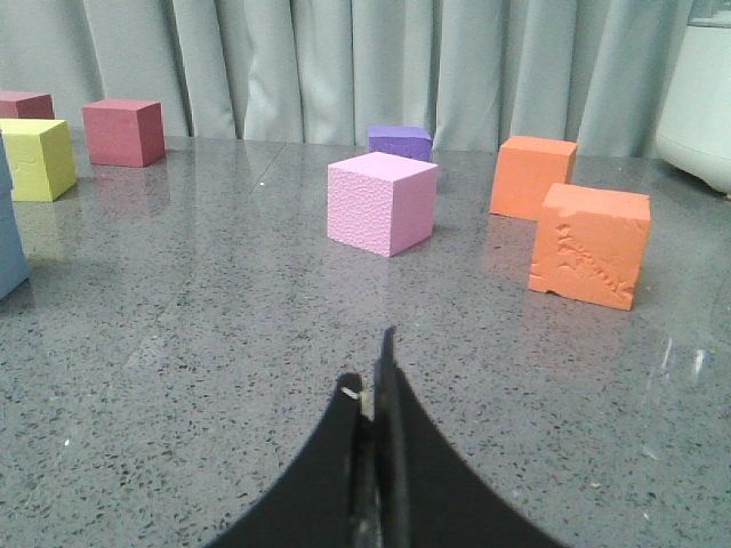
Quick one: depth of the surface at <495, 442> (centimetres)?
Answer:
roughly 24.1 cm
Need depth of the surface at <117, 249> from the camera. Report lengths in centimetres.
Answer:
roughly 40.9 cm
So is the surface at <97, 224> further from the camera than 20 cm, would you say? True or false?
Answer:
true
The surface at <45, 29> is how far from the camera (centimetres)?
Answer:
roughly 70.7 cm
